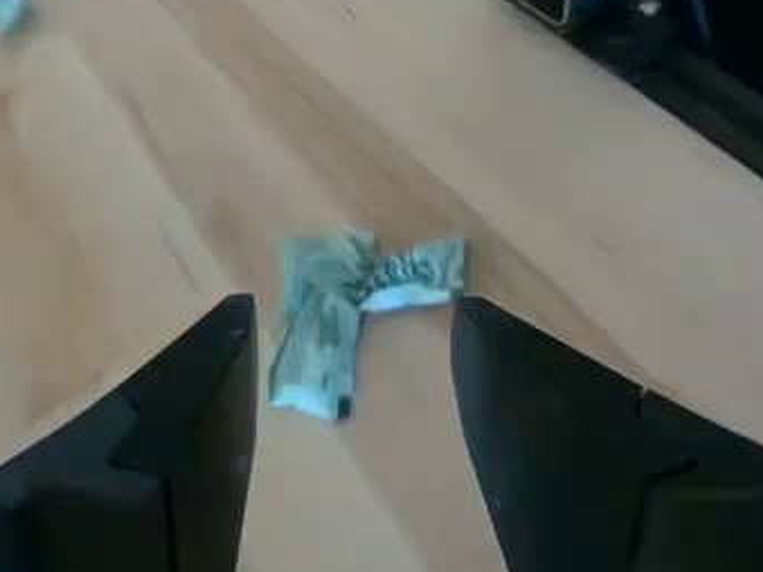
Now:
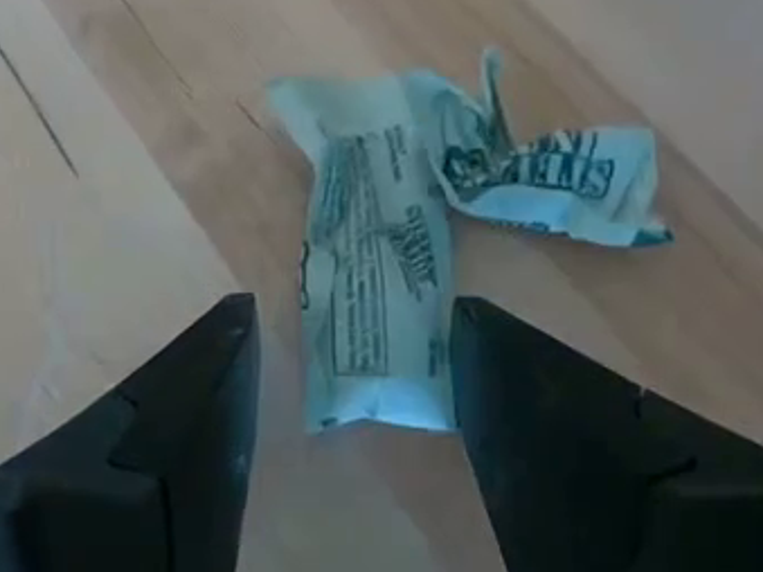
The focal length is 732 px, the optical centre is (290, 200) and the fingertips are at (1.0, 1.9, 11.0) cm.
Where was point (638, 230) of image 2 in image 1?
[450, 291]
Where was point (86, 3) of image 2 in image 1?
[206, 214]
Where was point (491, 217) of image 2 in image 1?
[378, 300]
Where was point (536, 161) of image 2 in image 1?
[389, 273]
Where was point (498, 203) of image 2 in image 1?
[377, 301]
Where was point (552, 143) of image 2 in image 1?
[390, 261]
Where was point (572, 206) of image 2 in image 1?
[415, 288]
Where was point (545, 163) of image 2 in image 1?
[394, 272]
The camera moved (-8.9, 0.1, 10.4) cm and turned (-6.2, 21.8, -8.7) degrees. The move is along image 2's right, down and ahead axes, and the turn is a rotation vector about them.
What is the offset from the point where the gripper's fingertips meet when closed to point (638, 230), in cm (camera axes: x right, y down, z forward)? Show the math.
Same point in image 1: (450, 291)
Lens distortion: small
With the camera's turn undone = (450, 291) rotated by (6.2, -21.8, 8.7) degrees = (159, 212)
Disparity in x = 159 - 638 = -479 px
Pixels from centre = 159 - 290 = -131 px
Depth = (focal length * move right - pixels from centre * move ahead) / disparity = (732 * (-8.9) - (-131) * 10.4) / (-479) = (-6514.8 - (-1362.4)) / (-479) = -5152.4 / (-479) = 10.8 cm
Right of the camera = (x - centre x) * depth / focal length = (638 - 290) * 10.8 / 732 = 5.1 cm
Down from the camera = (y - centre y) * depth / focal length = (230 - 200) * 10.8 / 732 = 0.4 cm
From the fingertips = (right, down, depth) - fingertips = (5.1, 0.4, 10.8) - (1.0, 1.9, 11.0) = (4.1, -1.5, -0.2) cm
Would the fingertips close on that exact spot? maybe
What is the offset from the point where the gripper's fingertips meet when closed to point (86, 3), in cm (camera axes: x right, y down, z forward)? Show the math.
Same point in image 1: (206, 214)
Lens distortion: small
With the camera's turn undone = (206, 214) rotated by (6.2, -21.8, 8.7) degrees = (-100, 93)
Disparity in x = -100 - 86 = -186 px
Pixels from centre = -100 - 290 = -390 px
Depth = (focal length * move right - pixels from centre * move ahead) / disparity = (732 * (-8.9) - (-390) * 10.4) / (-186) = (-6514.8 - (-4056)) / (-186) = -2458.8 / (-186) = 13.2 cm
Right of the camera = (x - centre x) * depth / focal length = (86 - 290) * 13.2 / 732 = -3.7 cm
Down from the camera = (y - centre y) * depth / focal length = (3 - 200) * 13.2 / 732 = -3.6 cm
From the fingertips = (right, down, depth) - fingertips = (-3.7, -3.6, 13.2) - (1.0, 1.9, 11.0) = (-4.7, -5.5, 2.2) cm
Would the fingertips close on that exact spot? no
